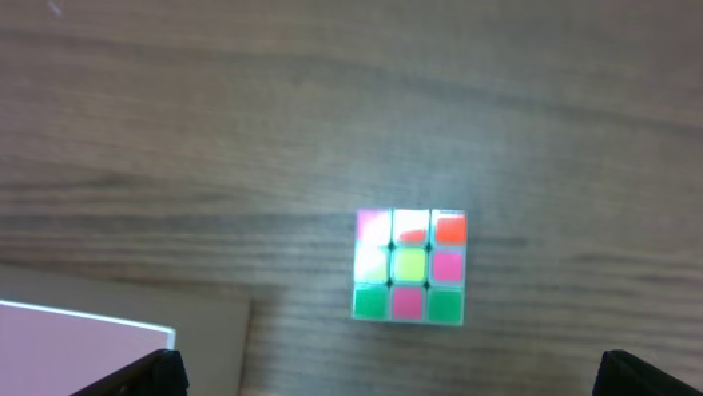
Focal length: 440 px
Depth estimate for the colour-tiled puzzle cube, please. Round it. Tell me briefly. Roughly 22 centimeters from the viewpoint.
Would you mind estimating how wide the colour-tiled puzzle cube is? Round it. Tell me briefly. 5 centimeters
